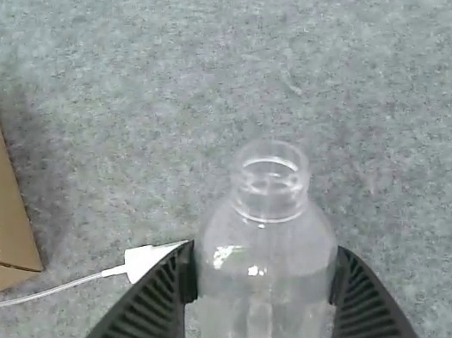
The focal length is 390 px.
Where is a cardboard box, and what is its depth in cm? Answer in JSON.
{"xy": [14, 262], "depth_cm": 23.5}
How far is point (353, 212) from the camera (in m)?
0.284
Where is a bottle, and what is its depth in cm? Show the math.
Position in the image: (266, 242)
Opposite edges: (198, 270), (333, 270)
Span in the image = 333 - 198 = 135 px
Physical span ≈ 4.4 cm
Distance = focal length · physical span / span in the image = 390 · 4.4 / 135 = 12.7 cm
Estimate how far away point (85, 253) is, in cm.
27.4
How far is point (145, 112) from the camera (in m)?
0.306
